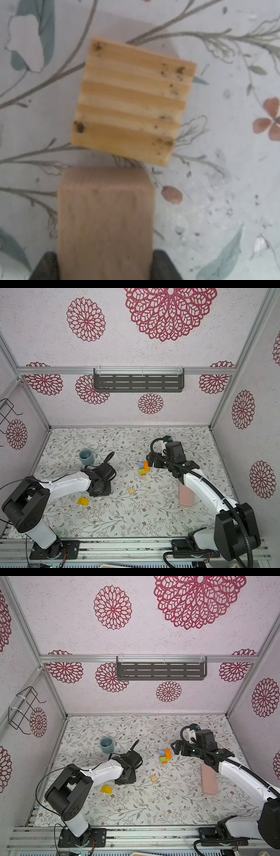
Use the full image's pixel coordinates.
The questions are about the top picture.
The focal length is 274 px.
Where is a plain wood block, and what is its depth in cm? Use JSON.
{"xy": [105, 227], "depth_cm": 8.2}
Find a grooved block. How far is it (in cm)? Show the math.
Pixel: (135, 101)
Edge pixels: (81, 89), (182, 114)
Size in the image = √((182 − 81)² + (114 − 89)²) = 104 px
True size ≈ 2.9 cm
Depth = focal length × true size / size in the image = 274 × 2.9 / 104 = 7.6 cm
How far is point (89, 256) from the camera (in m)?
0.083
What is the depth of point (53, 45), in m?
0.087
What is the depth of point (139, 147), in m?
0.080
